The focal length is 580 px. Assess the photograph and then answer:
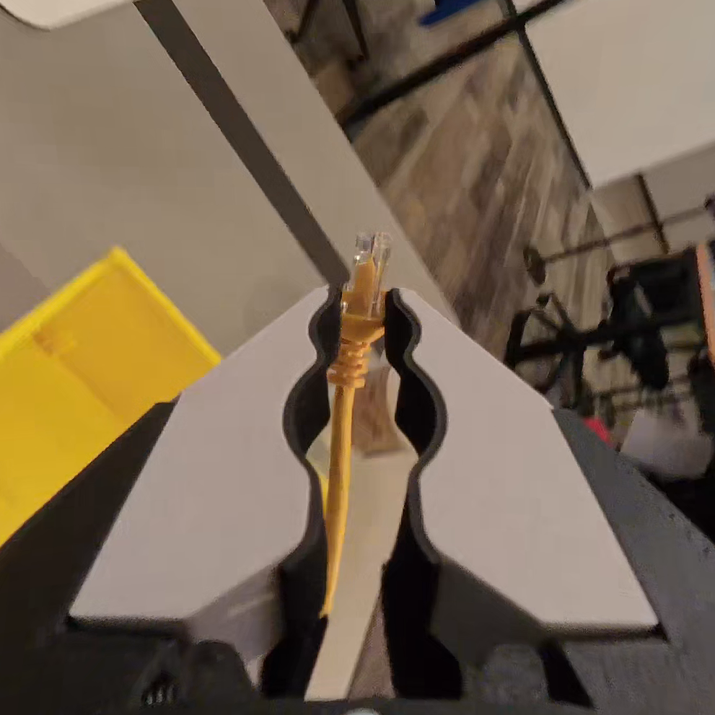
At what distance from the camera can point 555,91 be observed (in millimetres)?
4276

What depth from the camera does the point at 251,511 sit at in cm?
7.6

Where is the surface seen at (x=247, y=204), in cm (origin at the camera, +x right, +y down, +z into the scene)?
(-10.0, -14.0, 52.9)

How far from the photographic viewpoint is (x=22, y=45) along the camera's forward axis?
0.389m

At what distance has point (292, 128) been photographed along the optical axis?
0.607m

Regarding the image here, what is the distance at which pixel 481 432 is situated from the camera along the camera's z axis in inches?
3.52

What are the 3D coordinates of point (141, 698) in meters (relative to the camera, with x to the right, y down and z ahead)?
(-0.021, 0.033, 0.058)

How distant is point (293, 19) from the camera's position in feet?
6.163

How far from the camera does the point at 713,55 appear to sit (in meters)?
3.807

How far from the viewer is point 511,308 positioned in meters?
2.910

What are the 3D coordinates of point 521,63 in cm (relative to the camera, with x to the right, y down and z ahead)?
(117.5, -211.1, 412.4)

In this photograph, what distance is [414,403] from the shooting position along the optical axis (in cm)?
10.3
